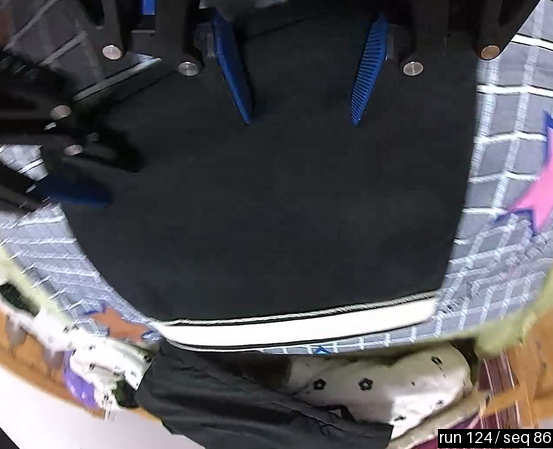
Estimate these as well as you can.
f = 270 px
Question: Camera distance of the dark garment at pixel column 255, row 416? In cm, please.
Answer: 38.9 cm

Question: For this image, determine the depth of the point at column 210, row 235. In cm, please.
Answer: 17.7 cm

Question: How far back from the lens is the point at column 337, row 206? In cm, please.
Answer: 15.4 cm

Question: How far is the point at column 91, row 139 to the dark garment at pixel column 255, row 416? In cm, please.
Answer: 47.9 cm

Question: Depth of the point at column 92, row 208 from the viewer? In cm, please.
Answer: 16.9 cm

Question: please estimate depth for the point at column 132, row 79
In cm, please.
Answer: 12.8 cm

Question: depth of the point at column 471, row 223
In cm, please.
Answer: 20.4 cm

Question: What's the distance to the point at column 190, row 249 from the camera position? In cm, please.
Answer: 18.6 cm

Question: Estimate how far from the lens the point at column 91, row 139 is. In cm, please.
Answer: 10.6 cm

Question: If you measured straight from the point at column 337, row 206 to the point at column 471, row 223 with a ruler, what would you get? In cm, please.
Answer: 15.5 cm

